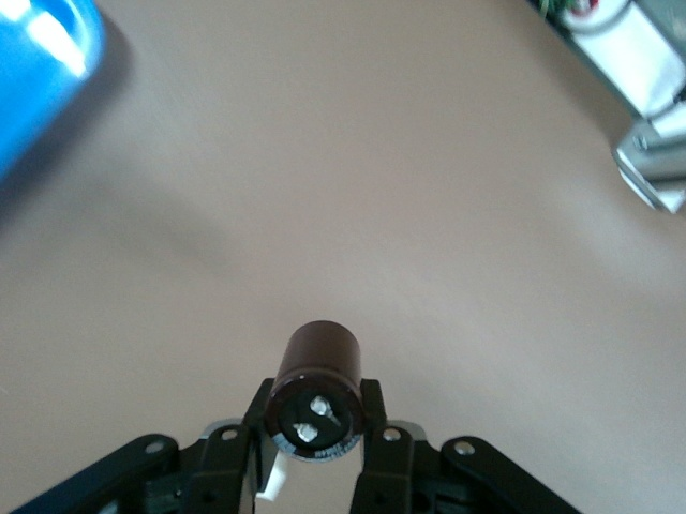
distance camera the spot at pixel [242, 115]
Report lengths in cm. Reply in plain English.
Answer: The spot at pixel [242, 115] sits 30.6 cm from the camera.
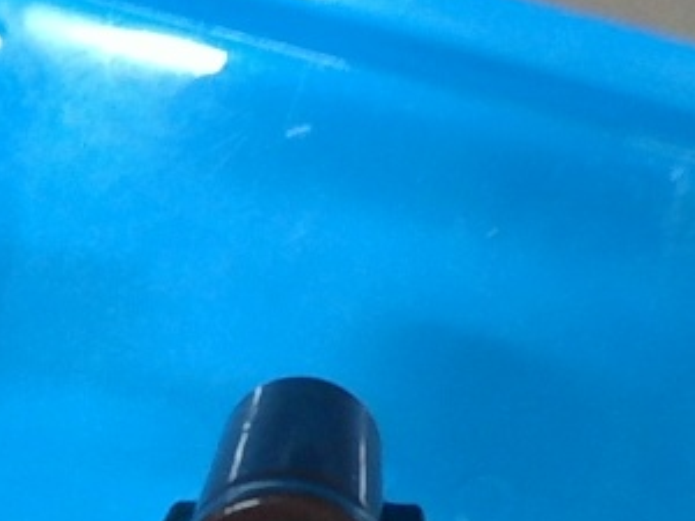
distance camera the spot at pixel [360, 193]
Report lengths in cm. Reply in plain English.
Answer: The spot at pixel [360, 193] sits 23.9 cm from the camera.
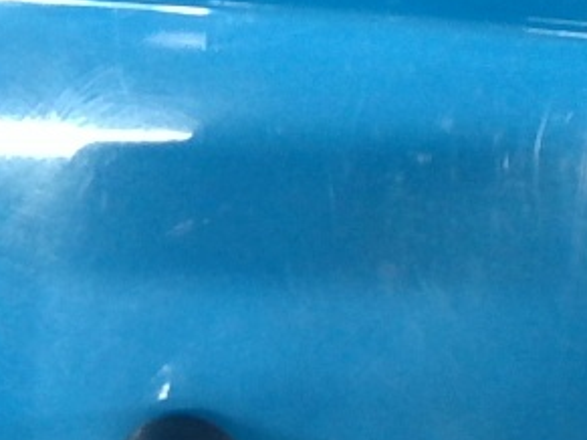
distance camera the spot at pixel [289, 327]
Report lengths in cm. Reply in plain English.
Answer: The spot at pixel [289, 327] sits 16.7 cm from the camera.
